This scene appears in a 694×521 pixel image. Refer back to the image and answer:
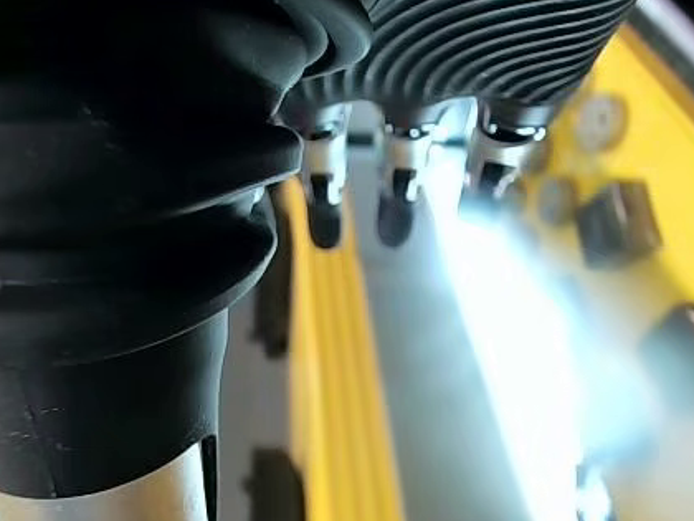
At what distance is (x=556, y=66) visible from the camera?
10.0 cm

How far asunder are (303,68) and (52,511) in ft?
0.257

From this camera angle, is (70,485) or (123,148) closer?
(123,148)

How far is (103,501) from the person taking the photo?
78 millimetres

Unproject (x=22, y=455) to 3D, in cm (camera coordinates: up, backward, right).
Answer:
(-2.9, -7.0, -4.8)

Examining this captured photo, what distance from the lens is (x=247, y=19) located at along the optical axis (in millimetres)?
57

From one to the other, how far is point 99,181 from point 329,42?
36mm

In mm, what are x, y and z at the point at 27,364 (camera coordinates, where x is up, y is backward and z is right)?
(-13, -61, -41)

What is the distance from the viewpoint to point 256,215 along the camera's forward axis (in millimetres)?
81

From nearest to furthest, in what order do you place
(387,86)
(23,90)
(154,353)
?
(23,90) < (154,353) < (387,86)

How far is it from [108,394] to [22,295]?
0.76 inches

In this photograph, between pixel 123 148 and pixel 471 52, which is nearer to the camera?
pixel 123 148

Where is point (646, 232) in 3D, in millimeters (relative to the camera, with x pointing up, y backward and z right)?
(36, -685, 402)

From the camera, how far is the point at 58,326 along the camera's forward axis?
59 mm

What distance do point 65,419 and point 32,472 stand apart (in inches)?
0.47

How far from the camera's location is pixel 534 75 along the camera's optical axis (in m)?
0.102

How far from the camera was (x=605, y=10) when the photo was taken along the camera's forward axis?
0.088 meters

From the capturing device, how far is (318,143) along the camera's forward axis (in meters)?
0.158

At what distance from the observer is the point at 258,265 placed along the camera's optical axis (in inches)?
3.02

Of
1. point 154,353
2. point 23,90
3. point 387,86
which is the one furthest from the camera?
point 387,86

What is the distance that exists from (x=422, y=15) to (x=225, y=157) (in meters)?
0.044

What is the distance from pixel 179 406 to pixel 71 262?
1.24 inches
